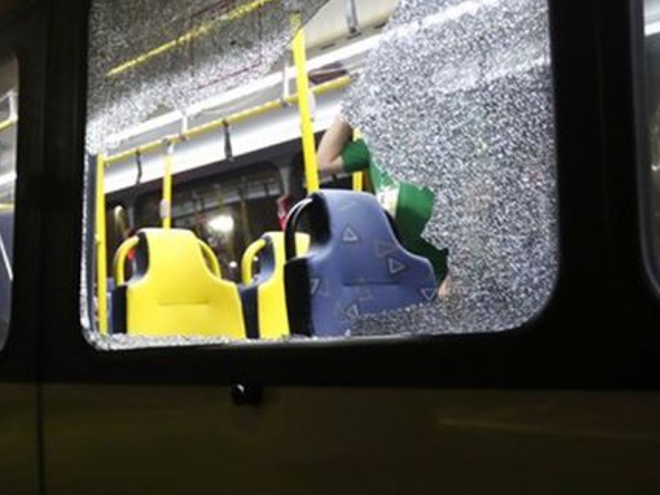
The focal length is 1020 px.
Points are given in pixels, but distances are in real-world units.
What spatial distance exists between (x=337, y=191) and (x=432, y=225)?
28.9 inches

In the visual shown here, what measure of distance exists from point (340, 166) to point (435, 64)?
3.34 feet

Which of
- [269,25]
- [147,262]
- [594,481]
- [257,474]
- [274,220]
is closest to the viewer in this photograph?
[594,481]

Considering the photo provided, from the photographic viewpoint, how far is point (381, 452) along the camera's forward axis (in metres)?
1.65

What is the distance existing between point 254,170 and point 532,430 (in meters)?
3.95

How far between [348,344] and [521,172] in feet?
1.34

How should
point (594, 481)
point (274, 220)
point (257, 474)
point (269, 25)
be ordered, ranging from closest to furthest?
point (594, 481) → point (257, 474) → point (269, 25) → point (274, 220)

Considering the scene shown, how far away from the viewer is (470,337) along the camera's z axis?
153 centimetres

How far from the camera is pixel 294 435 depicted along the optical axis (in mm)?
1818

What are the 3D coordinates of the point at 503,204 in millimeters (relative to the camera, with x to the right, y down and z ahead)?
(270, -67, 1616)

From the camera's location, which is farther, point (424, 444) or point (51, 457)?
point (51, 457)

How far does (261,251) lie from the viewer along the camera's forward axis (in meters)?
4.17

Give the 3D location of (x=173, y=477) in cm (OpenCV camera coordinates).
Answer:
(-32, 47, 210)

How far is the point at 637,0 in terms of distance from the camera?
4.51 ft

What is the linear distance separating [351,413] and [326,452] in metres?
0.10

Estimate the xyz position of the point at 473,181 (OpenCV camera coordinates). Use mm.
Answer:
(235, -108, 1690)

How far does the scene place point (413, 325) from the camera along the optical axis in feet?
5.65

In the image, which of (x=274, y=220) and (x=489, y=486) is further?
(x=274, y=220)

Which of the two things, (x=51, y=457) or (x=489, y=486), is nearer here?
(x=489, y=486)

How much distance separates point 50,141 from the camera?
99.8 inches

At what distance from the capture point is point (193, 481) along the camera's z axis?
2048mm

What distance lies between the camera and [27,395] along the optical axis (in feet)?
8.36

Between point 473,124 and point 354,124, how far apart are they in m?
0.37
